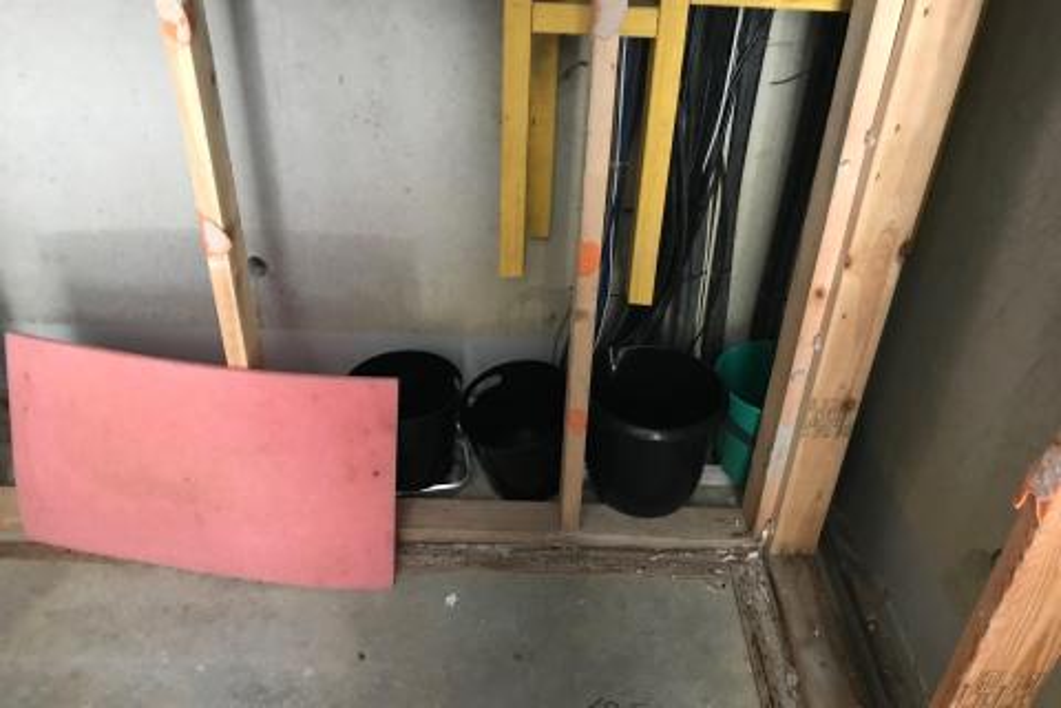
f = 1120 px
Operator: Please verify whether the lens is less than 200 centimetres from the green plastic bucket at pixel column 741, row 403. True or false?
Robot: false
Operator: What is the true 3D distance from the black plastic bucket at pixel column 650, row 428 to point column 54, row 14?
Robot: roughly 1524 millimetres
